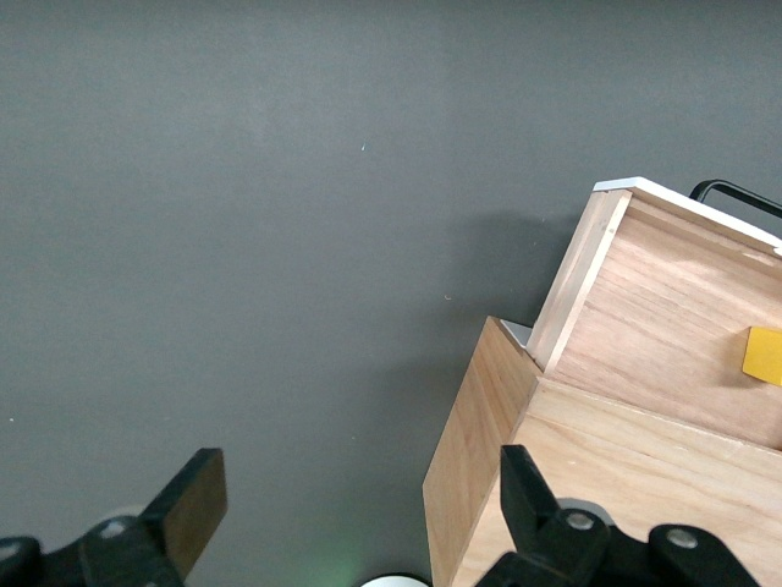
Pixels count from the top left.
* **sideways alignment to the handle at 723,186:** 30.5 centimetres to the right
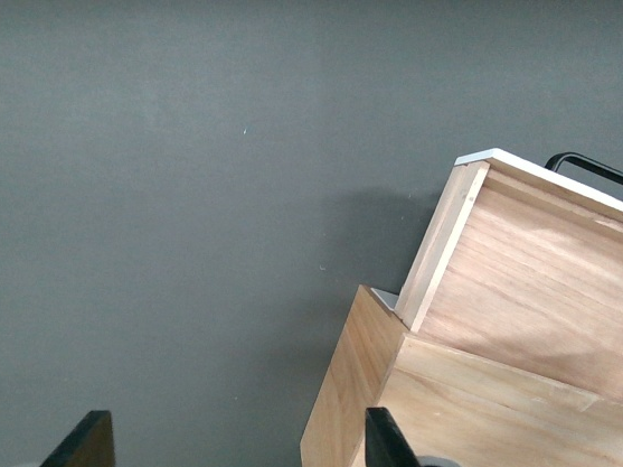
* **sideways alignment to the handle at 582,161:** 31.3 centimetres to the right
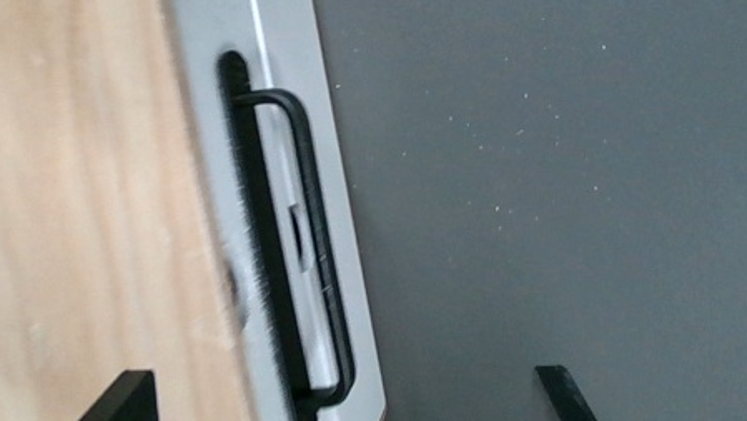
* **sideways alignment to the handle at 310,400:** 3.1 centimetres to the left
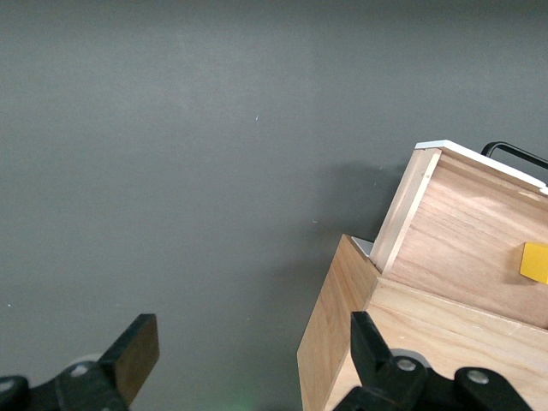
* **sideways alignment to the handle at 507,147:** 31.0 centimetres to the right
